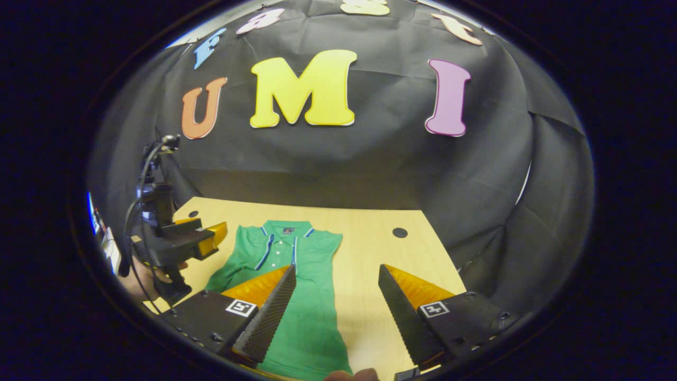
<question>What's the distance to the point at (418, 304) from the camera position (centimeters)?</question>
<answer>7.2cm</answer>
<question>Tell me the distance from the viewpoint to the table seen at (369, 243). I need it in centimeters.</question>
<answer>49.3cm</answer>
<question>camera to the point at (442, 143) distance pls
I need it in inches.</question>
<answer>17.9in</answer>
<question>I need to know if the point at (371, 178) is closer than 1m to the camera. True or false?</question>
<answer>true</answer>
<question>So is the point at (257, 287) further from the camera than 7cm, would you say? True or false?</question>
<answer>true</answer>
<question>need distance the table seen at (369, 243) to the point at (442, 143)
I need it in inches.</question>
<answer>17.2in</answer>
